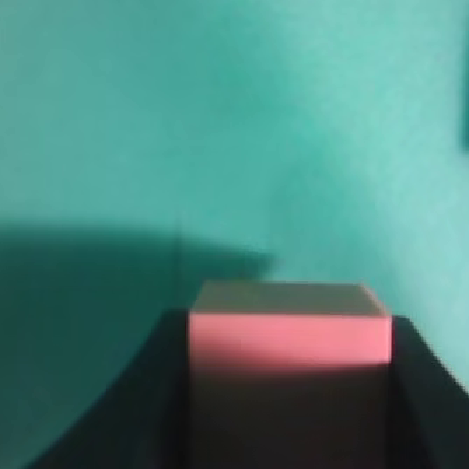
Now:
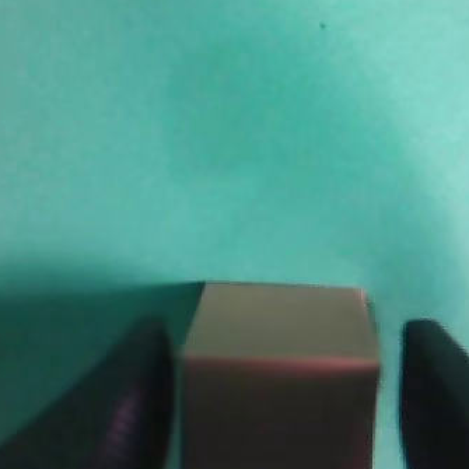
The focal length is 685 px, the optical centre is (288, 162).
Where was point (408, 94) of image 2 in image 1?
[352, 22]
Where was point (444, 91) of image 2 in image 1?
[384, 20]
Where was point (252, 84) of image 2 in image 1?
[213, 11]
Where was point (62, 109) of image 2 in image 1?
[41, 32]
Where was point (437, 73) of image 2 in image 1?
[378, 4]
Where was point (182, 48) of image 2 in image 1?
out of view
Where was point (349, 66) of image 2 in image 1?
out of view
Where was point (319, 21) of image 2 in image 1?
out of view
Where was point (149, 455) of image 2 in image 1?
on the gripper
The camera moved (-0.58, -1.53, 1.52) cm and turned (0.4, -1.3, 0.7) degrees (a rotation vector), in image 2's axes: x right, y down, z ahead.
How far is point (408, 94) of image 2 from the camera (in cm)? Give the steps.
Match in image 1: (352, 22)
Lens distortion: small
With the camera's turn undone = (352, 22) rotated by (-0.4, 1.3, -0.7) degrees = (366, 26)
Shift in y = 26 − 94 = -68 px
Pixels from centre = 26 − 162 = -136 px
Depth = (focal length × move down − pixels from centre × move ahead) ÷ shift = (685 × (-1.53) − (-136) × 1.52) ÷ (-68) = (-1048.05 − (-206.72)) ÷ (-68) = -841.33 ÷ (-68) = 12.4 cm
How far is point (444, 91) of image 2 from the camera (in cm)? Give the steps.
Match in image 1: (384, 20)
Lens distortion: small
With the camera's turn undone = (384, 20) rotated by (-0.4, 1.3, -0.7) degrees = (398, 23)
Shift in y = 23 − 91 = -68 px
Pixels from centre = 23 − 162 = -139 px
Depth = (focal length × move down − pixels from centre × move ahead) ÷ shift = (685 × (-1.53) − (-139) × 1.52) ÷ (-68) = (-1048.05 − (-211.28)) ÷ (-68) = -836.77 ÷ (-68) = 12.3 cm
